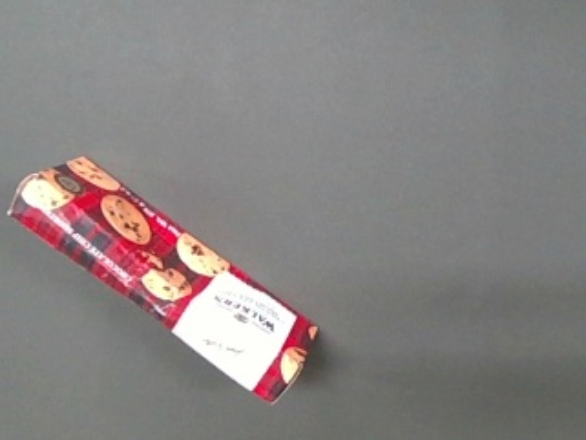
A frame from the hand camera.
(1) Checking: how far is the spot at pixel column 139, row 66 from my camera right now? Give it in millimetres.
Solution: 545 millimeters
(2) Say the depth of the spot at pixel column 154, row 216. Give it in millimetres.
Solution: 546 millimeters
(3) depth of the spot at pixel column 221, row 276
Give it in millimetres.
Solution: 520 millimeters
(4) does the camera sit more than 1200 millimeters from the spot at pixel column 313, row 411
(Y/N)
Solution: N
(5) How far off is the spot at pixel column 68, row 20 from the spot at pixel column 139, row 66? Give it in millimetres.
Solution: 62 millimeters
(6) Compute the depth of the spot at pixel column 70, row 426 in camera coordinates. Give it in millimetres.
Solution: 589 millimeters
